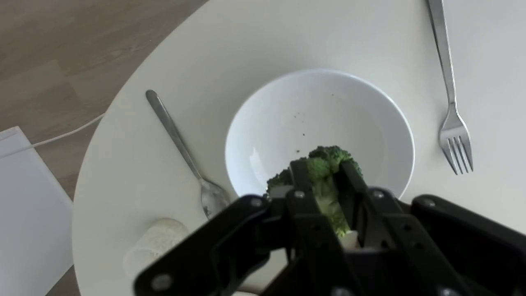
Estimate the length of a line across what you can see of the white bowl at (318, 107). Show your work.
Real size: about 16.8 cm
Opposite edges: (228, 132), (411, 133)
Size in the image = sqrt((411 - 228)^2 + (133 - 132)^2) = 183 px
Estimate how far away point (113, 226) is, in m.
0.44
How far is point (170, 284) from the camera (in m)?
0.08
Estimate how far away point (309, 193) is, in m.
0.13
